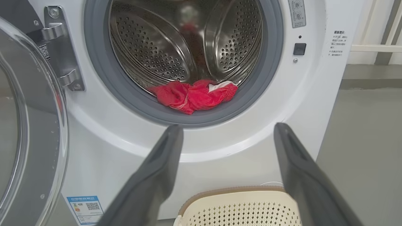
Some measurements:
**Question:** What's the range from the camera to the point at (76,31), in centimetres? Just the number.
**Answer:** 36.4

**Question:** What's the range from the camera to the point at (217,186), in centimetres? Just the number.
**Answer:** 55.2

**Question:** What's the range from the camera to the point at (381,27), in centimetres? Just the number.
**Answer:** 126.6

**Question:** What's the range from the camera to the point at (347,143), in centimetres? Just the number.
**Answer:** 83.8

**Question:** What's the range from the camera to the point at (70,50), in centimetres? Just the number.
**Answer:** 37.5

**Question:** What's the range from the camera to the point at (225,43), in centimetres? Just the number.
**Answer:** 70.9

